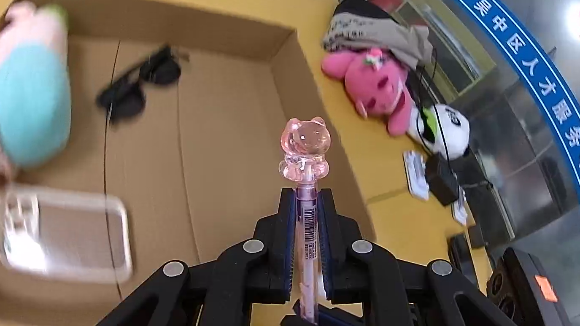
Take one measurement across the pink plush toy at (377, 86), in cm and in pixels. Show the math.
Real span ~ 22.8 cm
Endpoints: (341, 50), (409, 118)
Span in pixels = sqrt((409 - 341)**2 + (118 - 50)**2) = 96 px
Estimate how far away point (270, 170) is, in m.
0.338
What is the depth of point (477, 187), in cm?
64.4
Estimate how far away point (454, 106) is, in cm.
72.1
